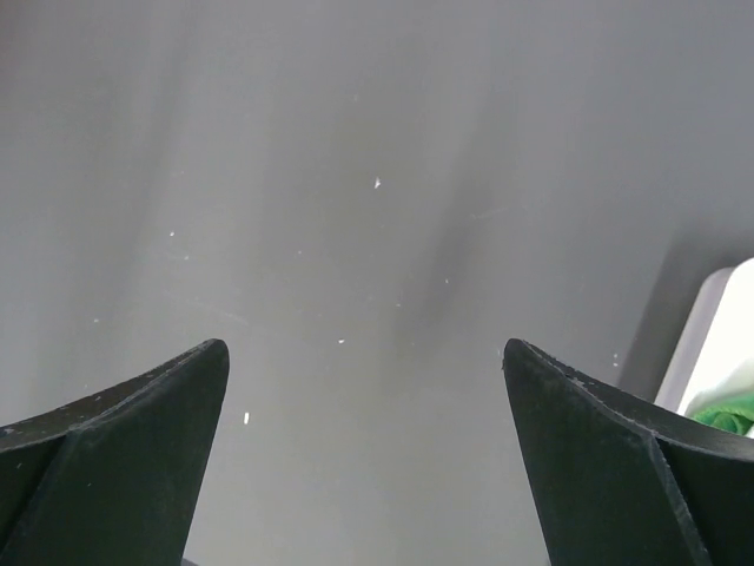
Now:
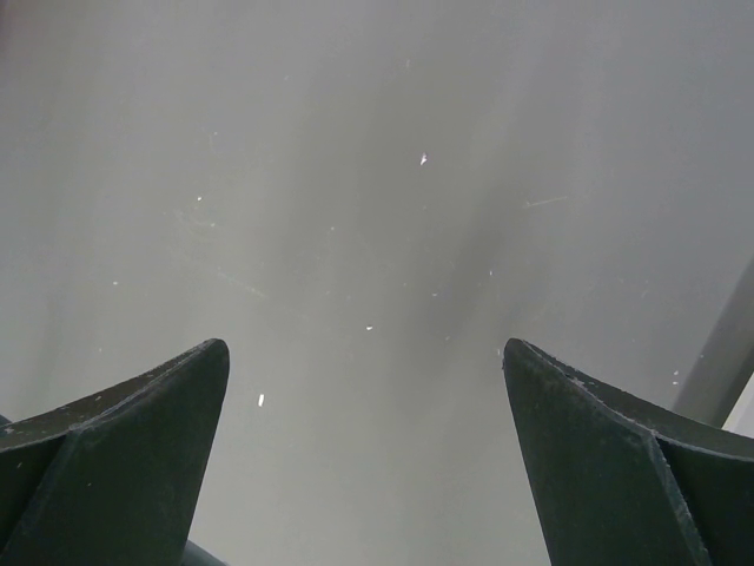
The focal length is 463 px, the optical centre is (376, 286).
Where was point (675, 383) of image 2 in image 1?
[616, 365]
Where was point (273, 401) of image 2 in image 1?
[258, 419]
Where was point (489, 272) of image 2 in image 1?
[446, 281]
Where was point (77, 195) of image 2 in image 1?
[50, 239]
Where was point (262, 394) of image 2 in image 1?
[247, 412]
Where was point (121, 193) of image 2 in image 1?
[95, 235]
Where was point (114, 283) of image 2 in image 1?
[94, 321]
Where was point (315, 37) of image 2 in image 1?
[269, 78]
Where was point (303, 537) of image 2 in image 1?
[297, 543]
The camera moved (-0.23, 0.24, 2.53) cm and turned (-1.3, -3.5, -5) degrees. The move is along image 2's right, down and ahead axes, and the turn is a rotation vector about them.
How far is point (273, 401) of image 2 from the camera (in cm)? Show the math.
Same point in image 1: (258, 419)
Lens distortion: small
With the camera's turn undone = (258, 419) rotated by (1.3, 3.5, 5) degrees = (278, 397)
Shift in x = 278 - 273 = 5 px, too small to triangulate
Depth by eye ≈ 30.3 cm
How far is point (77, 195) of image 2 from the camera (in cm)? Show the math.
Same point in image 1: (50, 239)
Lens distortion: small
With the camera's turn undone = (50, 239) rotated by (1.3, 3.5, 5) degrees = (95, 204)
Shift in x = 95 - 77 = 18 px
Pixels from centre = 95 - 376 = -281 px
Depth = (focal length · move right - pixels from centre · move ahead) / shift = (463 · (-0.23) - (-281) · 2.53) / 18 = (-106.49 - (-710.93)) / 18 = 604.44 / 18 = 33.6 cm
